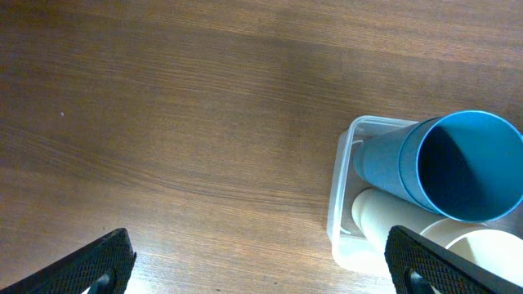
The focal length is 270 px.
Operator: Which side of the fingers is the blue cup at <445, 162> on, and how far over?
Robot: It comes to 8.0 inches to the right.
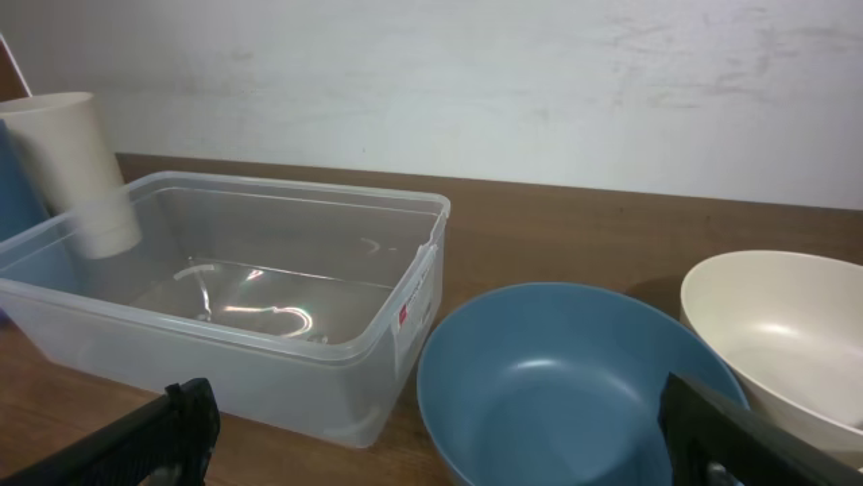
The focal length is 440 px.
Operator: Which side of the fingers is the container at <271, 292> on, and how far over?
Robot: It comes to 6.0 inches to the left.
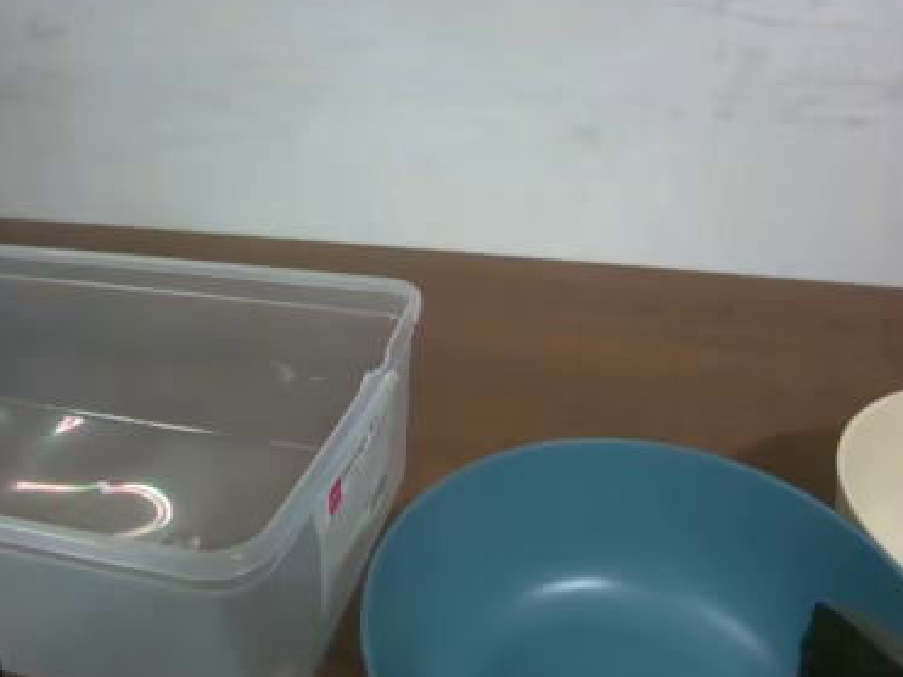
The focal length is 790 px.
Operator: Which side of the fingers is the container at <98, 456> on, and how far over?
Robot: It comes to 6.0 inches to the left.
